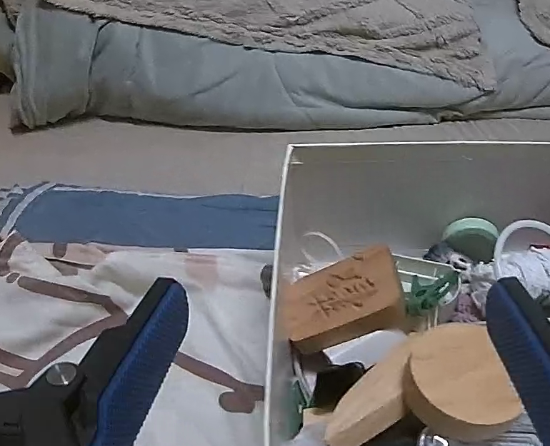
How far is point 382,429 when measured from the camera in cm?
19.2

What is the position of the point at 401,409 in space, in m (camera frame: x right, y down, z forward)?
(0.059, 0.093, 0.196)

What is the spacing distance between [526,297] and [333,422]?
129 millimetres

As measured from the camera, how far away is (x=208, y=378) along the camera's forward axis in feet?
0.941

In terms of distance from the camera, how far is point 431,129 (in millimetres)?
583

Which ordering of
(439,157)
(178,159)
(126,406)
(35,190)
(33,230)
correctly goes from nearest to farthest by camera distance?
1. (126,406)
2. (439,157)
3. (33,230)
4. (35,190)
5. (178,159)

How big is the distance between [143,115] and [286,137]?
0.203m

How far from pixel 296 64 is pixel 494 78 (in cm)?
29.9

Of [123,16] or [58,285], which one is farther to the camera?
[123,16]

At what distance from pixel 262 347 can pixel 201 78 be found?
0.384 metres

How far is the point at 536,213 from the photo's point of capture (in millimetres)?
316

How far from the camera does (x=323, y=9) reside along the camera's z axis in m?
0.567

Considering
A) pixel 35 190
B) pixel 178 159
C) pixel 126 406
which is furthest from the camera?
pixel 178 159

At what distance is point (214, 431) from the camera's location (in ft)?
0.844

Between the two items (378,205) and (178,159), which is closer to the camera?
(378,205)

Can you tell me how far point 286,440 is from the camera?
0.191m

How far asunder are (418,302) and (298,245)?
0.119 meters

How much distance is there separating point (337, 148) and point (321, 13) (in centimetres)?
37.0

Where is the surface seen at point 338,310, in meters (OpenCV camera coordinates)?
(0.038, 0.054, 0.265)

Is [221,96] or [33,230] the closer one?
[33,230]

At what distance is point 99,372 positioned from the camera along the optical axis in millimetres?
83

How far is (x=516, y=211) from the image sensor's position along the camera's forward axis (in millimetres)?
317

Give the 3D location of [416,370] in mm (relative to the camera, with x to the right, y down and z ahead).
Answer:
(63, 70, 190)
